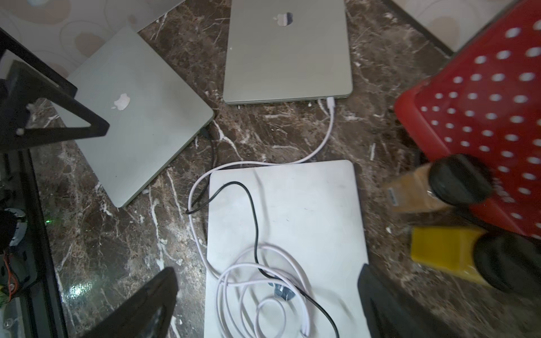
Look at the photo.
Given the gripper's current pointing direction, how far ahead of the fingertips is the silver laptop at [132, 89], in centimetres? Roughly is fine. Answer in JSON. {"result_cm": 31}
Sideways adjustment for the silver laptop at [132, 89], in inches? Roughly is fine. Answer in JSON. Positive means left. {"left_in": 10}
